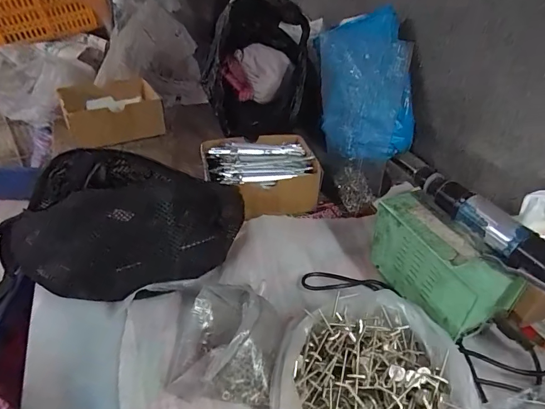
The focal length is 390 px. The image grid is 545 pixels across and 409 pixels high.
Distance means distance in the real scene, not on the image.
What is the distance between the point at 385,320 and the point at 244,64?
51.4 centimetres

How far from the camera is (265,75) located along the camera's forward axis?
71.8 cm

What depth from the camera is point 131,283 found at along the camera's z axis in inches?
17.35

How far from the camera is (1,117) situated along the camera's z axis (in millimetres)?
1058

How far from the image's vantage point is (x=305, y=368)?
1.220ft

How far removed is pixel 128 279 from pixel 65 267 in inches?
2.53

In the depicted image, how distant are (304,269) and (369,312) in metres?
0.11

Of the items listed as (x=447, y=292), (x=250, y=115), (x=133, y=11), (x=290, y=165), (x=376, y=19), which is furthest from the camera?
(x=133, y=11)

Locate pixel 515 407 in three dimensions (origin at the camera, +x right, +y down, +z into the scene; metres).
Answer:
(0.219, 0.183, 0.339)

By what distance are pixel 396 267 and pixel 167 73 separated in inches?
34.74

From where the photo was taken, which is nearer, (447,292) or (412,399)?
(412,399)

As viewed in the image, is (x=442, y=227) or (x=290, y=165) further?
(x=290, y=165)

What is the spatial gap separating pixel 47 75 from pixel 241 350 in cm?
76.7

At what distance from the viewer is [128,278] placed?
0.44 m

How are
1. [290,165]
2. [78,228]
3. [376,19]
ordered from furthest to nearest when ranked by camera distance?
1. [376,19]
2. [290,165]
3. [78,228]

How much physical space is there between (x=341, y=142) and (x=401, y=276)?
288 mm

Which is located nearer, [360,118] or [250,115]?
[360,118]

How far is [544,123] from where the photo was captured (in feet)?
1.61

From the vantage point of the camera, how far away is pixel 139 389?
0.38 metres

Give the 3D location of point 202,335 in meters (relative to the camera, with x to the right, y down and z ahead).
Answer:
(-0.072, 0.137, 0.421)

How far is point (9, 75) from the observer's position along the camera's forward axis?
94.2 centimetres

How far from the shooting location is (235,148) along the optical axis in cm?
58.9

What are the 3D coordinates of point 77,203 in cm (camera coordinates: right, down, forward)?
(-20.5, -0.1, 43.3)
